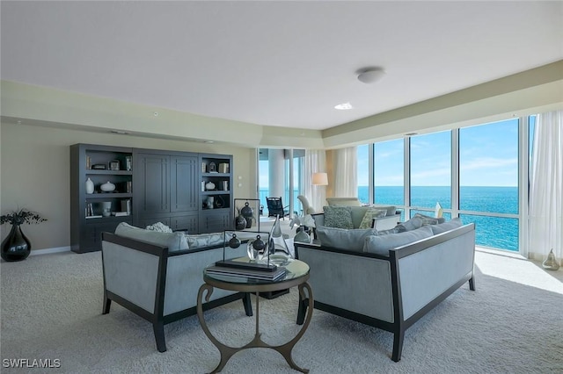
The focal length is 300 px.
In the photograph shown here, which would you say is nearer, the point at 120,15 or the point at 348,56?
the point at 120,15

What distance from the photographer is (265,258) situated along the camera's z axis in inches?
89.3

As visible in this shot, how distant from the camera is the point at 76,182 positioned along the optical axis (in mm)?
5258

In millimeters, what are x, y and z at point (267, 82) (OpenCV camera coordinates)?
(-197, -1509, 4289)

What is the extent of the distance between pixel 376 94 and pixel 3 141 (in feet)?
20.3

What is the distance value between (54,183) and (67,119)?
1.31 meters

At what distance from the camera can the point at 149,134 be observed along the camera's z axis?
5.96 metres

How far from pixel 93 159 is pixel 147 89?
221cm

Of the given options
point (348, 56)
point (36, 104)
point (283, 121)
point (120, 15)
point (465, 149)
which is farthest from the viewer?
point (283, 121)

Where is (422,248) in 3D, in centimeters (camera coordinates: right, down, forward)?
(115, 51, 242)

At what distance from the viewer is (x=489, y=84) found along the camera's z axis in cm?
430

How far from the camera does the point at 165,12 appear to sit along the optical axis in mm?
2531

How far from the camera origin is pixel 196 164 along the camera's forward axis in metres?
6.83

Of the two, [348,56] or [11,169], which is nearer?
[348,56]

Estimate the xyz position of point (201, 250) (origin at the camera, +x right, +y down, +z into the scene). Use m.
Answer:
(-0.66, 0.53, 2.46)

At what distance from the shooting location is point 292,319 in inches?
107

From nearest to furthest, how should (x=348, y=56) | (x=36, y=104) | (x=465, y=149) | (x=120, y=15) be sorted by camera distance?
(x=120, y=15), (x=348, y=56), (x=36, y=104), (x=465, y=149)

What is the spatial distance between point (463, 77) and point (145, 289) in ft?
15.2

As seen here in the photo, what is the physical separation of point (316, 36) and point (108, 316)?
3355mm

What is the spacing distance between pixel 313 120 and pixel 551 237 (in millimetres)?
4763

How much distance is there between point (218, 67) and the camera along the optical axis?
12.1 ft

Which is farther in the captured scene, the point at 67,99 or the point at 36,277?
the point at 67,99

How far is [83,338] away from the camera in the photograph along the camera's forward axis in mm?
2387
